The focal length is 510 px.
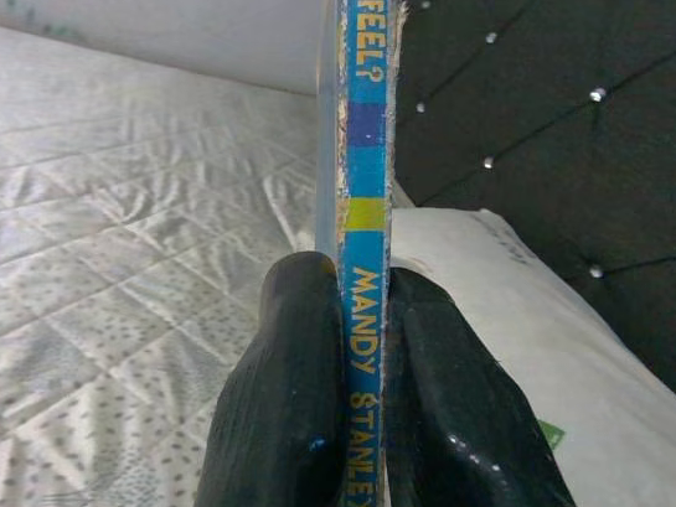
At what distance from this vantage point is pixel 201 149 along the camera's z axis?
3.215 ft

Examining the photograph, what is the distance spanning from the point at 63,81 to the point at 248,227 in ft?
1.83

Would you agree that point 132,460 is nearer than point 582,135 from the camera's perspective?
Yes

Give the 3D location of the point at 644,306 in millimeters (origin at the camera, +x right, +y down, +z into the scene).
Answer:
(377, 66, 633)

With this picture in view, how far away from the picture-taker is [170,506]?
430 mm

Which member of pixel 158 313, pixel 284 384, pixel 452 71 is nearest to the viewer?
pixel 284 384

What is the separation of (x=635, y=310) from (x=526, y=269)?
5.92 inches

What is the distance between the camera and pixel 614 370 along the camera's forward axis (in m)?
0.51

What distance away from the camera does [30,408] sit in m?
0.46

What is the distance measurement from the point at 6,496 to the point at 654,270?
2.328ft

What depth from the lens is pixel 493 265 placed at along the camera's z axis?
61.5 cm

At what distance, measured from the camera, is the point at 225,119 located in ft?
3.69

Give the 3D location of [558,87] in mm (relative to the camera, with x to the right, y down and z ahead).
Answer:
(333, -251, 771)

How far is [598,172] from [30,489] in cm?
74.3

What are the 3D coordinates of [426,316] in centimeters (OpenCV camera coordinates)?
(1.3, 0.9, 7.5)

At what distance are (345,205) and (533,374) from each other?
0.46 metres

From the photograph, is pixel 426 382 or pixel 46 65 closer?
pixel 426 382

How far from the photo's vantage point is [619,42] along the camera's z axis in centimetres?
68.9

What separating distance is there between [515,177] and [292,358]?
0.84 meters

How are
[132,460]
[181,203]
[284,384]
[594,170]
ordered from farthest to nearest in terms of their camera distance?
[181,203] > [594,170] > [132,460] > [284,384]

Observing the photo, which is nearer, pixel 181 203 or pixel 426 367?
pixel 426 367

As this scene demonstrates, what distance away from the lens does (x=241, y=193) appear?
2.936 ft

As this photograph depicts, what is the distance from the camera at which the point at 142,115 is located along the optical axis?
1006 millimetres
